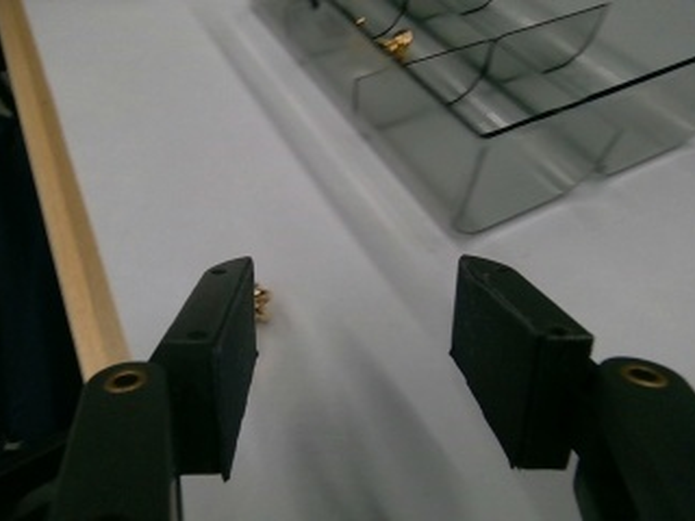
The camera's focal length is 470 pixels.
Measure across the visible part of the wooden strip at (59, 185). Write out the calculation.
True span ≈ 1.4 cm
Endpoints: (37, 190), (77, 181)
Span in pixels = √((77 − 37)² + (190 − 181)²) = 41 px
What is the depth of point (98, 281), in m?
0.147
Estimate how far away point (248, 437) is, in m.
0.117
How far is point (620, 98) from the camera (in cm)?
12.9
